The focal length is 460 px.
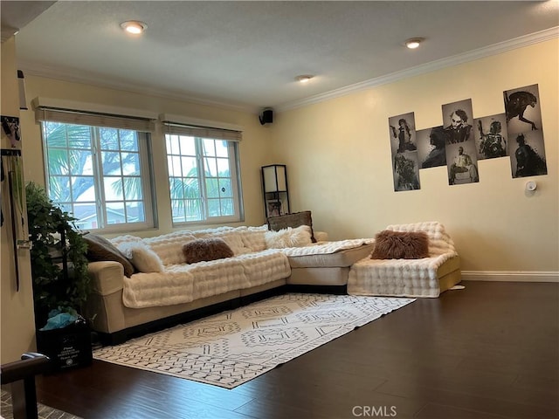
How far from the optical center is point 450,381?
7.18ft

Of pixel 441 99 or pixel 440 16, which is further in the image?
pixel 441 99

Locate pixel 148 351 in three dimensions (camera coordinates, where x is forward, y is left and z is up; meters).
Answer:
(3.10, 0.89, -0.96)

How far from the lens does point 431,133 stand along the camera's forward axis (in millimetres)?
5223

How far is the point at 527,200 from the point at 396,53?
1997 millimetres

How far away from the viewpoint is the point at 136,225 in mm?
5012

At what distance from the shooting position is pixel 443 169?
514 cm

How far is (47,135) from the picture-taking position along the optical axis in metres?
4.36

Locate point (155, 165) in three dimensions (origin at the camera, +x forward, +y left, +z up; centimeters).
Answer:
(521, 141, 50)

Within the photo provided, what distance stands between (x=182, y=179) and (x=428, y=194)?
2917mm

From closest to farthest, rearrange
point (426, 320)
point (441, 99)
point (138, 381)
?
point (138, 381), point (426, 320), point (441, 99)

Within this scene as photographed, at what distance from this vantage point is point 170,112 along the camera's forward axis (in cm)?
545

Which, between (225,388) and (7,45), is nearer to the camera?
(225,388)

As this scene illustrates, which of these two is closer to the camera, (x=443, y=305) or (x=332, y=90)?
(x=443, y=305)

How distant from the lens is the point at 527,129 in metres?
4.62

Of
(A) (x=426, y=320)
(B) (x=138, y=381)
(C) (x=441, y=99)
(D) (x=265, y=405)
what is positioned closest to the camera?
(D) (x=265, y=405)

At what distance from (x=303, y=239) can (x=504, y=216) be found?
2.17 m

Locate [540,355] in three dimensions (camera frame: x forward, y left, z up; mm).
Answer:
(2461, -1404, -788)

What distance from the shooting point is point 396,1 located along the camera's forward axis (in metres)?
3.44

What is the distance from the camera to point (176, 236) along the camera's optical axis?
4.79 meters

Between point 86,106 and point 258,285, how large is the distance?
2.47 metres

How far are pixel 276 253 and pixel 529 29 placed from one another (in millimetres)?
3288

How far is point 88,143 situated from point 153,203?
944 millimetres
